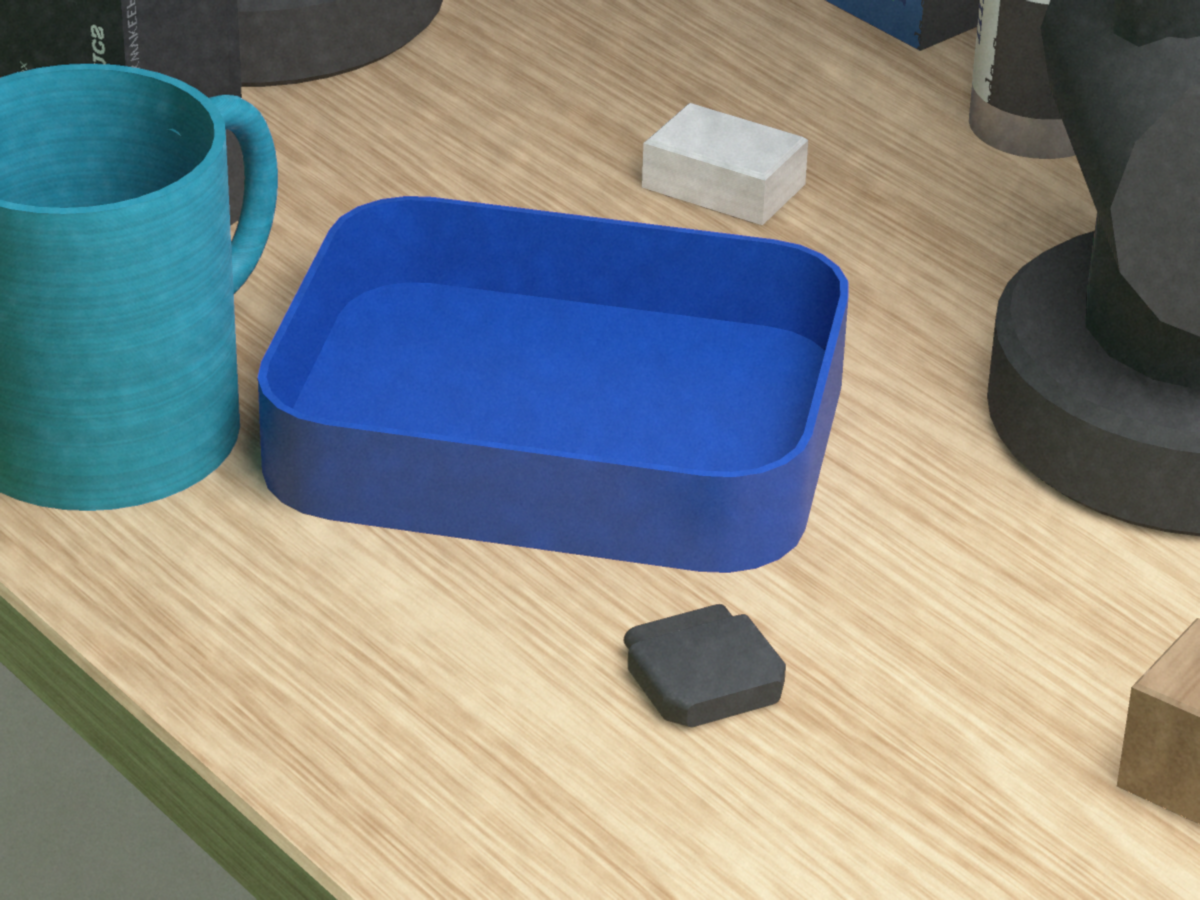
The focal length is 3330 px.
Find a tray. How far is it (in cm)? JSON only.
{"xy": [557, 378], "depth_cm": 98.7}
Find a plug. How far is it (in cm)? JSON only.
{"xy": [704, 665], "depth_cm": 86.7}
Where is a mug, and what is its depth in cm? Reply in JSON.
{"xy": [121, 282], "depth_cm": 89.3}
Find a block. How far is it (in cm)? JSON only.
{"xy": [724, 164], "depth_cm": 105.9}
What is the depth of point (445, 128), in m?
1.111
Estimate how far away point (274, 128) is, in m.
1.109
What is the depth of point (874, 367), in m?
1.000
